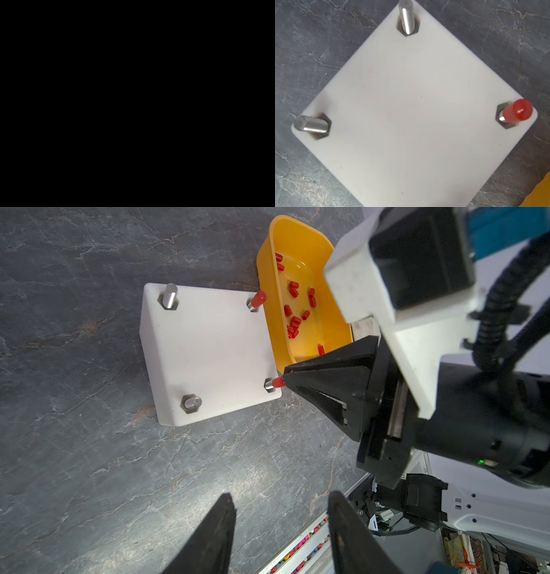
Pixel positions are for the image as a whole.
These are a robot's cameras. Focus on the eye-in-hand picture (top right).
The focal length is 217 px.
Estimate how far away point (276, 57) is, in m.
0.250
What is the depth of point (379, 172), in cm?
12.9
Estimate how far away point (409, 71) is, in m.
0.133
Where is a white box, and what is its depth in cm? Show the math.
Location: (408, 124)
Endpoints: (353, 195), (475, 55)
Span in the image = √((475 - 353)² + (195 - 55)²) = 186 px
True span ≈ 10.8 cm
Depth = focal length · true span / span in the image = 217 · 10.8 / 186 = 12.6 cm
